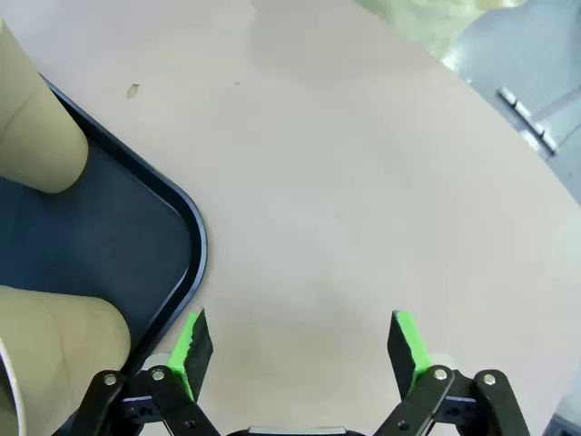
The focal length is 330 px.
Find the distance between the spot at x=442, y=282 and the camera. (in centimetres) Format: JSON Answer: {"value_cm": 26.6}
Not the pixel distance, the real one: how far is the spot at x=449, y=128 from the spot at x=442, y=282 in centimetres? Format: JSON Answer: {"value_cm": 15.2}
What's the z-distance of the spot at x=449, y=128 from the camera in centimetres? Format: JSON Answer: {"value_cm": 29.2}
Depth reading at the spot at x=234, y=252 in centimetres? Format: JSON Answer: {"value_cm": 24.8}
